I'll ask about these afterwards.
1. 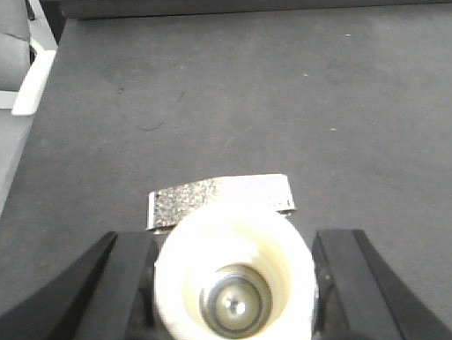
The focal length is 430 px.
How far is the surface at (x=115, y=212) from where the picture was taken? 0.534 metres
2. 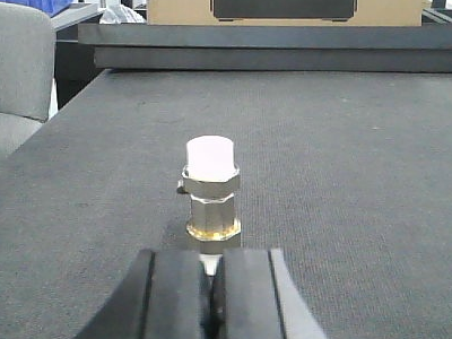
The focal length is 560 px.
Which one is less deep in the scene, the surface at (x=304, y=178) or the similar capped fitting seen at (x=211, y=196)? the similar capped fitting seen at (x=211, y=196)
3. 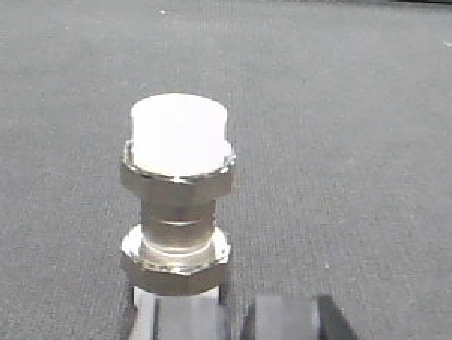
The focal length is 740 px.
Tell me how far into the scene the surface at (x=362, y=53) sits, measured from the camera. 0.719 metres
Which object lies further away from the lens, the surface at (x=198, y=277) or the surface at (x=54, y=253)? the surface at (x=54, y=253)
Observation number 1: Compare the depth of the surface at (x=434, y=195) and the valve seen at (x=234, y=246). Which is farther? the surface at (x=434, y=195)
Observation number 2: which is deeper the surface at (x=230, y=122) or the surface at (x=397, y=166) the surface at (x=230, y=122)
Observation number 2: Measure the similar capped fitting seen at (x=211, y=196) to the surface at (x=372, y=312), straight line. 0.125 metres
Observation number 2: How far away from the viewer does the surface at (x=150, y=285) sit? 0.093 metres
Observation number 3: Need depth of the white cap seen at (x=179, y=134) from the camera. 0.289 metres
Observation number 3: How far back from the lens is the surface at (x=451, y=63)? 0.694 metres
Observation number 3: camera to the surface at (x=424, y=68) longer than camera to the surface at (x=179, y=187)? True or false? true
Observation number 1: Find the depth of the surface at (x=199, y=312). 0.112 metres
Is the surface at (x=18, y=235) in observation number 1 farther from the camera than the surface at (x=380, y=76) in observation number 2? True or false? false
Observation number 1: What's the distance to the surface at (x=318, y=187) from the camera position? 0.552 metres
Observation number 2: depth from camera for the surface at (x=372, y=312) 0.368 metres
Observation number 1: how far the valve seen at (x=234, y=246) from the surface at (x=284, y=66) 0.595 metres
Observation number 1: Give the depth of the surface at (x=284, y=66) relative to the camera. 0.685 metres
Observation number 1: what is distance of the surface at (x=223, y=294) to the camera 0.122 metres
